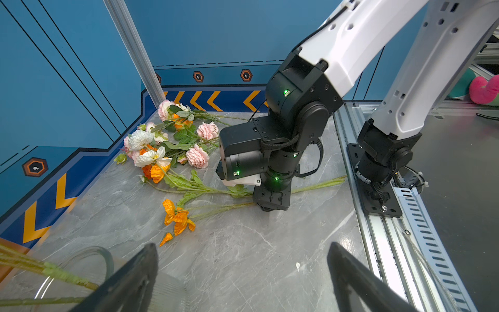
[INFO] the pink bloom at (198, 158) ahead of fingertips along the tool axis: 366 millimeters.
[INFO] the pink bloom at (198, 158) horizontal offset from tool tip: Left: 119 millimeters.
